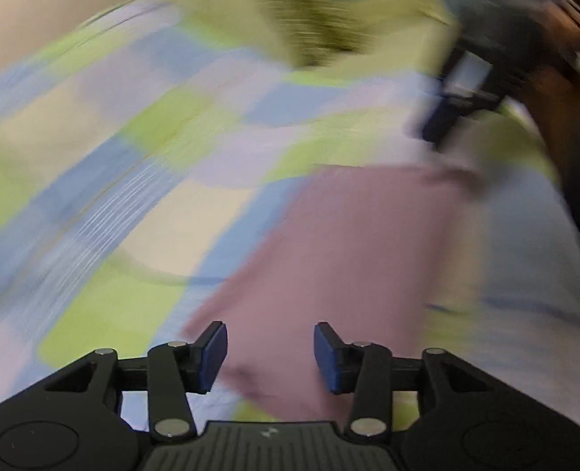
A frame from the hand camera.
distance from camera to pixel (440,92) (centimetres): 24.4
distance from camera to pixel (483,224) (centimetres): 22.0
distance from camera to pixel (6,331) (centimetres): 27.4
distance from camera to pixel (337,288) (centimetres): 23.5
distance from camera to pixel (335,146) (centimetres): 40.6
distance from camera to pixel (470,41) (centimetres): 21.5
